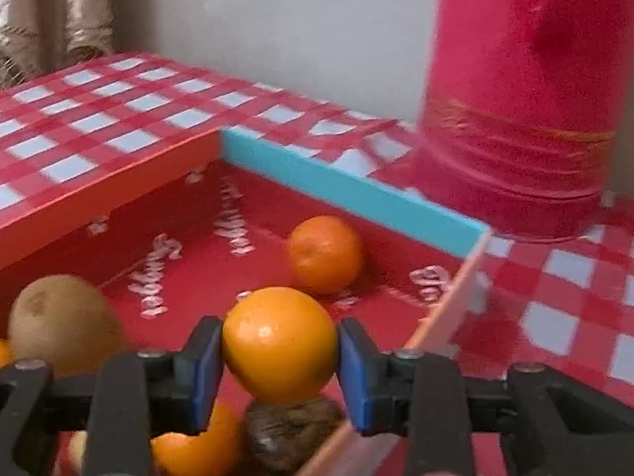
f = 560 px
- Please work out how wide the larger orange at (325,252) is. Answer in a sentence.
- The larger orange at (325,252) is approximately 3.7 centimeters in width.
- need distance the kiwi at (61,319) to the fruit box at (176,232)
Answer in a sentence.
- The actual distance between the kiwi at (61,319) and the fruit box at (176,232) is close to 13.6 centimeters.
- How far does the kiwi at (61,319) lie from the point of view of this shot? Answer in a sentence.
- The depth of the kiwi at (61,319) is 18.4 centimeters.
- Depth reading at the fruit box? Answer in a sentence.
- The image puts the fruit box at a depth of 31.6 centimeters.
